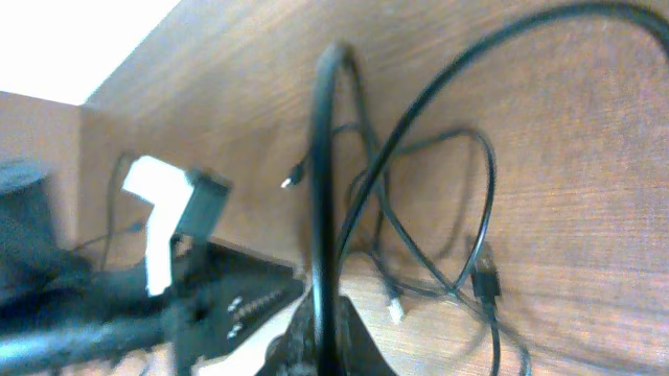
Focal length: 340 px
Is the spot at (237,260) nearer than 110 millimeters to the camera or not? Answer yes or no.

no

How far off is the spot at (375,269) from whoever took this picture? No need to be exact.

240 millimeters

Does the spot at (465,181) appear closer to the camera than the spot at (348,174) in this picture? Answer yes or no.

yes

